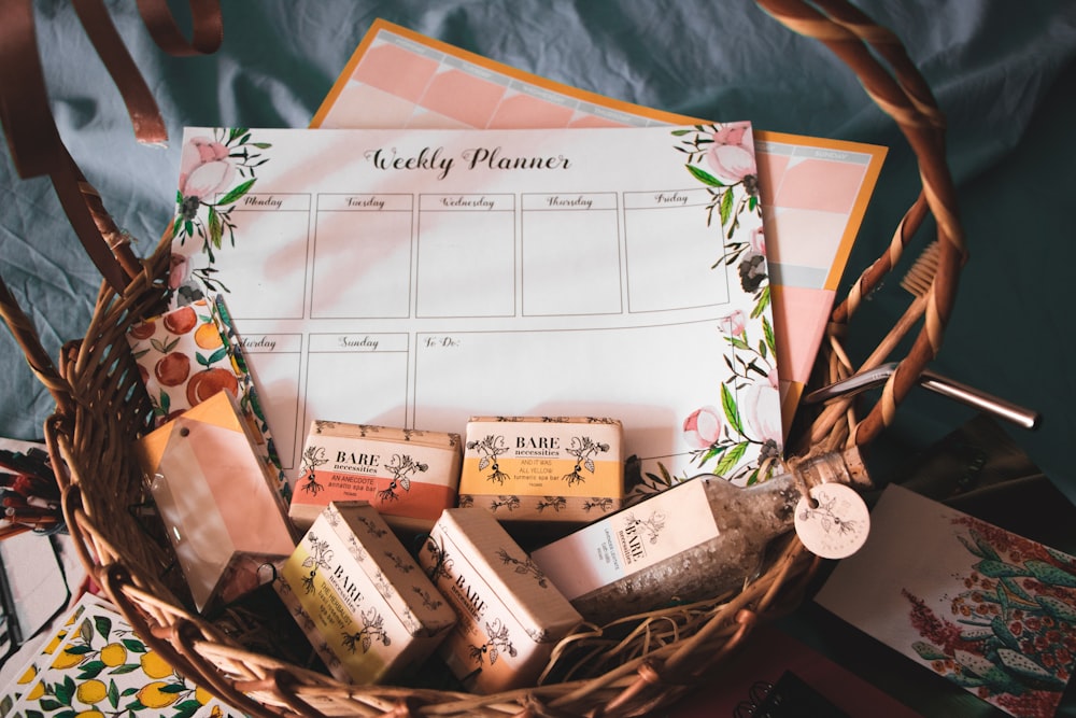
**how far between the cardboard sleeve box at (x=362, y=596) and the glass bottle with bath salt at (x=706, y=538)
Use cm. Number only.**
14.9

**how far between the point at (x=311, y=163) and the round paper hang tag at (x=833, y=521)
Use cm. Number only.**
35.2

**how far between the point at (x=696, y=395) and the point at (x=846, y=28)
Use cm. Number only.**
23.3

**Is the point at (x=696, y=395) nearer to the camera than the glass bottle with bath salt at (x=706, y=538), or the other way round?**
glass bottle with bath salt at (x=706, y=538)

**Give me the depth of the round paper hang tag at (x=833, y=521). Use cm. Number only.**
50.3

